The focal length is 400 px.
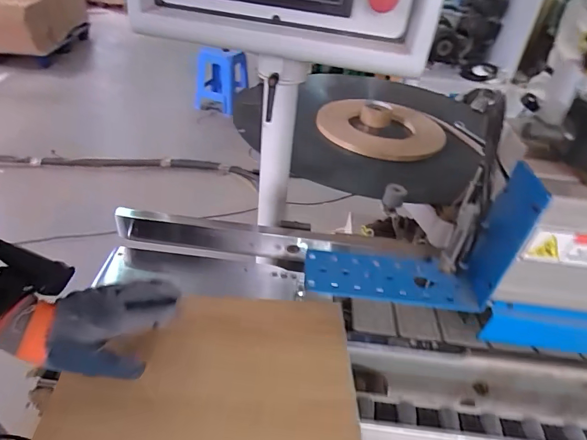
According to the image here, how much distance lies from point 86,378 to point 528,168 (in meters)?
0.532

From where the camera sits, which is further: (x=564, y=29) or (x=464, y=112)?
(x=464, y=112)

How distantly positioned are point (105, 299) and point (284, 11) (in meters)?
0.442

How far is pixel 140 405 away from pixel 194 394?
0.184ft

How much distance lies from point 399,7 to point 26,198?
2.106 metres

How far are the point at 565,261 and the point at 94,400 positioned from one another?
0.530 meters

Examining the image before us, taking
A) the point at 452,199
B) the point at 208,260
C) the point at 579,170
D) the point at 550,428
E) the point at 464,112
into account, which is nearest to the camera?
the point at 579,170

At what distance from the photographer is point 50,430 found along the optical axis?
0.389 metres

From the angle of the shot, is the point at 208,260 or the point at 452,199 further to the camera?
the point at 452,199

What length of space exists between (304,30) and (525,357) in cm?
54.8

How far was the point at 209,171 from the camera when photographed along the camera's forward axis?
2.216 m

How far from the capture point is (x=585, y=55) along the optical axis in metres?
0.437

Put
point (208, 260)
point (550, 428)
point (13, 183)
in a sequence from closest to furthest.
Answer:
point (550, 428), point (208, 260), point (13, 183)

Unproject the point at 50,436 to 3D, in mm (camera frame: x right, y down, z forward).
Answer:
(-236, 210, 387)

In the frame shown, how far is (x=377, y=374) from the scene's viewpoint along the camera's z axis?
1.887 feet

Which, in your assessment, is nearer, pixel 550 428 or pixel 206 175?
pixel 550 428

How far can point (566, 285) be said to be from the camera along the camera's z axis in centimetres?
46.2

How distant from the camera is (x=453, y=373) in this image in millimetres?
566

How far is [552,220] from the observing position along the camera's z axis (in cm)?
41.9

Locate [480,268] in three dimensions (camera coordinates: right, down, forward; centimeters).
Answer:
(24.3, 6.3, 51.6)

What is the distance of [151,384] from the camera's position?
43.1cm

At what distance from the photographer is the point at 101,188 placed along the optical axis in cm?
213.0

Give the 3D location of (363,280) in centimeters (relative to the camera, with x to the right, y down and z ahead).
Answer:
(9.3, 8.0, 52.8)
